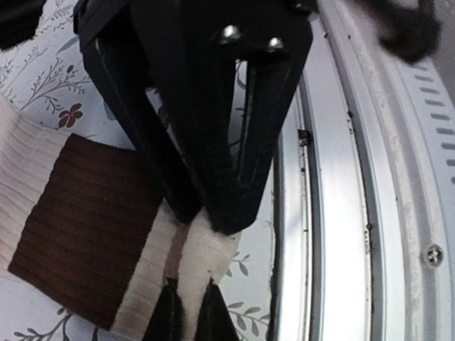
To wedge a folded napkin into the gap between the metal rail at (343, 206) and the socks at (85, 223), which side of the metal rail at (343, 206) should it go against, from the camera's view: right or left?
Left.
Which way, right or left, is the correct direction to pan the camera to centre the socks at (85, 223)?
Left.
